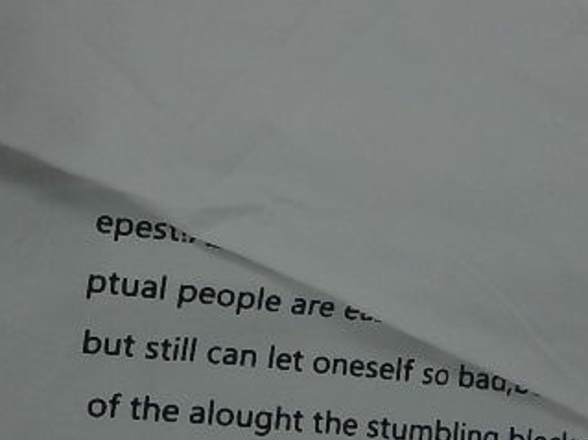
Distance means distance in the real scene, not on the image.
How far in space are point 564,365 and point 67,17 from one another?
0.241 metres

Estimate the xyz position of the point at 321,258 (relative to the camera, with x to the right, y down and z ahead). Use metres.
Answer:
(0.011, 0.015, 0.333)

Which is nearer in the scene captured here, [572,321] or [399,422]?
[399,422]

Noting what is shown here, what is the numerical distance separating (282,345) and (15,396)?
9.9cm

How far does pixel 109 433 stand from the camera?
30.8 cm

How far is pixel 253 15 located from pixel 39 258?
12.5 centimetres

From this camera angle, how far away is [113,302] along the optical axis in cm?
31.2

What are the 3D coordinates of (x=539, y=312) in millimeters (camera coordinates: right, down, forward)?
(101, 38, 353)

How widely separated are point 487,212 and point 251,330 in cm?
10.9

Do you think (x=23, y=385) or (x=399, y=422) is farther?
(x=399, y=422)

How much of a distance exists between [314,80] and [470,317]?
11.4cm

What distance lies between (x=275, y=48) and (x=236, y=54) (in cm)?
1.6

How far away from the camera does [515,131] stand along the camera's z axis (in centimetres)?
36.1

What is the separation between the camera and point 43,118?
314mm

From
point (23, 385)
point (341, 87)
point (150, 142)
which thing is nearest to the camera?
point (23, 385)

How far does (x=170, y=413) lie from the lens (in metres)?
0.314

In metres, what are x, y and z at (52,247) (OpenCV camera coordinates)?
(-0.088, 0.010, 0.310)

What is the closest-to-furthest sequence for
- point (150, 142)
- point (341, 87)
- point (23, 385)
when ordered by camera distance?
point (23, 385), point (150, 142), point (341, 87)

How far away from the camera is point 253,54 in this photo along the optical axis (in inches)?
13.24

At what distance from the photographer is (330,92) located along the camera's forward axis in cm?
34.3

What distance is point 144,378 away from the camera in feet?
1.027

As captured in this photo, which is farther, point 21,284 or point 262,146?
point 262,146

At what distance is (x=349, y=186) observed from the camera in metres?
0.340
